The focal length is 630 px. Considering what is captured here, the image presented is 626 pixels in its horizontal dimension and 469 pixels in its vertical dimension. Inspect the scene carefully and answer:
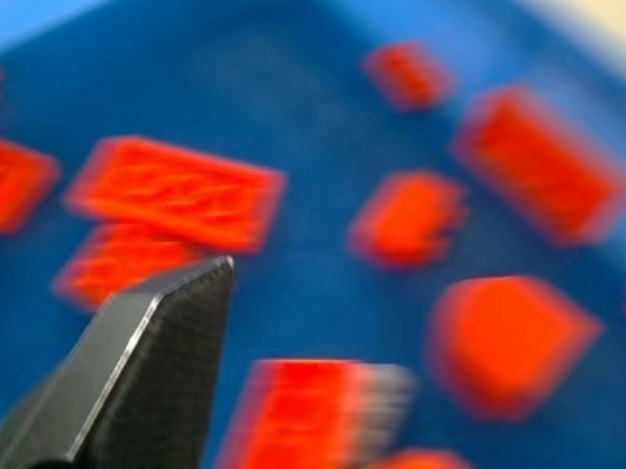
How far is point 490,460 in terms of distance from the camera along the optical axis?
6.67 inches

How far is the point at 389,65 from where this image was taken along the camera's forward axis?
0.803 feet

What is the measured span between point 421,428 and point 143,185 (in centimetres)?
11.9

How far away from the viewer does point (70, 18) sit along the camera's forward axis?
0.888 feet

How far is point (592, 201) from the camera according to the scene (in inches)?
7.73

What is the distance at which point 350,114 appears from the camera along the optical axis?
23.7 centimetres

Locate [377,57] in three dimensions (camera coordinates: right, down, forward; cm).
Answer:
(2.6, -7.1, 25.0)

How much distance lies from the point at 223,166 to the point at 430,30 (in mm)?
96

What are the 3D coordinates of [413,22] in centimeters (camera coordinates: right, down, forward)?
(4.0, -8.3, 24.4)

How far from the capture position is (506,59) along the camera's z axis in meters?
0.215

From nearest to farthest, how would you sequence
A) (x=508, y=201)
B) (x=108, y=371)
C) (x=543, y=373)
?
(x=108, y=371) → (x=543, y=373) → (x=508, y=201)

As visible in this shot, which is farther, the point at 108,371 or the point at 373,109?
the point at 373,109

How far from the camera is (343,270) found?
0.204 m

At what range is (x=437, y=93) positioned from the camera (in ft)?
0.772

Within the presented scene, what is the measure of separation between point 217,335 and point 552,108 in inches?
6.29

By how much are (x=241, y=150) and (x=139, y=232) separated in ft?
0.153

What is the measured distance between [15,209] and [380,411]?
13.9 centimetres

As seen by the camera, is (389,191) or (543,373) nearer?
(543,373)

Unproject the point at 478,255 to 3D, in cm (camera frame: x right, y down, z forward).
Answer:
(5.5, 0.7, 20.6)

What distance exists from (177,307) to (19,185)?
0.166 m

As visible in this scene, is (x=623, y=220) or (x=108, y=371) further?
(x=623, y=220)

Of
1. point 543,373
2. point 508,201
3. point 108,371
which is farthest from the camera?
point 508,201

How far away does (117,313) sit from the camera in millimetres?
75
